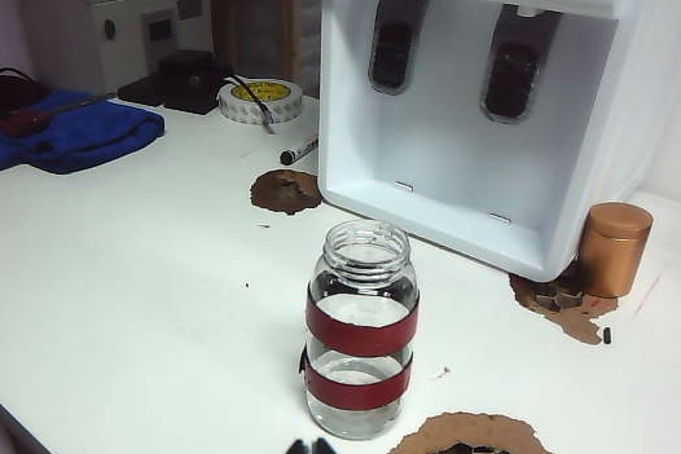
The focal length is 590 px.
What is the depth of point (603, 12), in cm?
36.4
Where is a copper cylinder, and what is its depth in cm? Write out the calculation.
Pixel: (618, 227)
Endpoints: (596, 295), (625, 203)
Span in the image = sqrt((625 - 596)^2 + (295 - 203)^2) = 96 px
True span: about 7.8 cm
Distance from the camera = focal length * true span / span in the image = 590 * 7.8 / 96 = 47.9 cm
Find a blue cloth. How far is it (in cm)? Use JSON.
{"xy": [88, 136], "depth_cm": 68.6}
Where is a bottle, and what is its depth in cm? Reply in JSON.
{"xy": [361, 307], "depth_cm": 30.9}
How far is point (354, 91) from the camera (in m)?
0.551
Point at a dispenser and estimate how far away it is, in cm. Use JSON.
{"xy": [486, 114], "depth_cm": 45.2}
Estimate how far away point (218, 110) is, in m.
0.845
